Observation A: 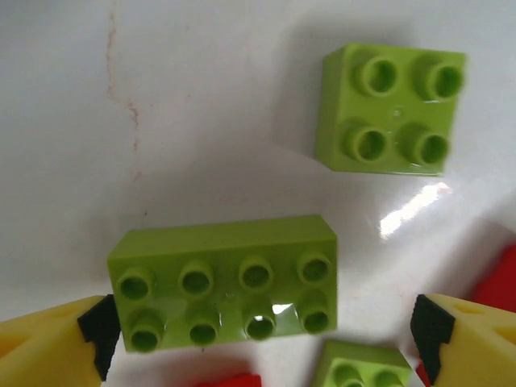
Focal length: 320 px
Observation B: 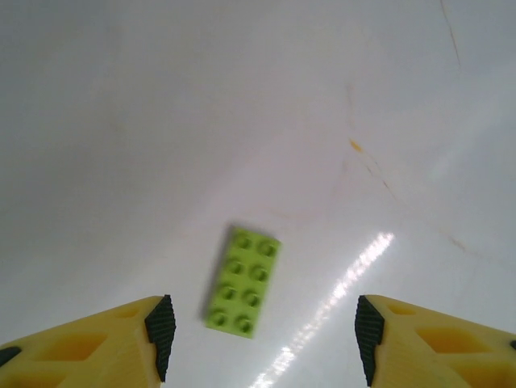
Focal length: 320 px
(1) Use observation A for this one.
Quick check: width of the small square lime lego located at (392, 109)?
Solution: Looks like 0.03 m.
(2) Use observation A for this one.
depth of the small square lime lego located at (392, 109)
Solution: That's 0.08 m.
